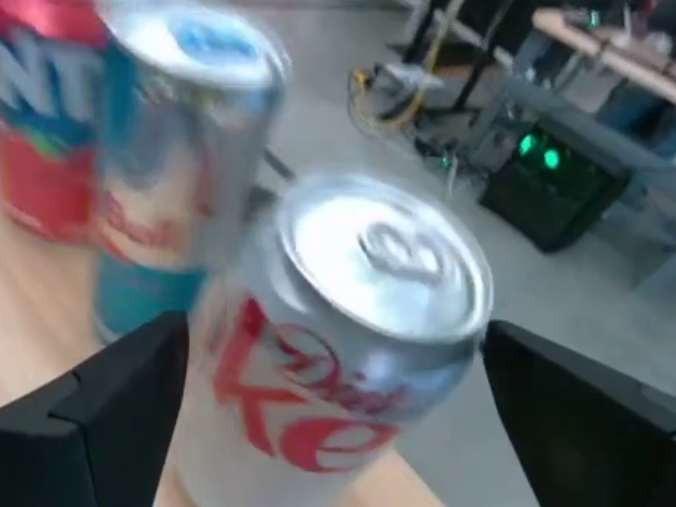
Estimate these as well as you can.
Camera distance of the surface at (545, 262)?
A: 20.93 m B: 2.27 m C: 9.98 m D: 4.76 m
B: 2.27 m
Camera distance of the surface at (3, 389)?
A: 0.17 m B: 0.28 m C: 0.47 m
A: 0.17 m
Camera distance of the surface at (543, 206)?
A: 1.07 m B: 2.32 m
B: 2.32 m
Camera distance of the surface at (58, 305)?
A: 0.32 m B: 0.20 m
B: 0.20 m
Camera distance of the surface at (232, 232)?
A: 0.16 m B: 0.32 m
A: 0.16 m
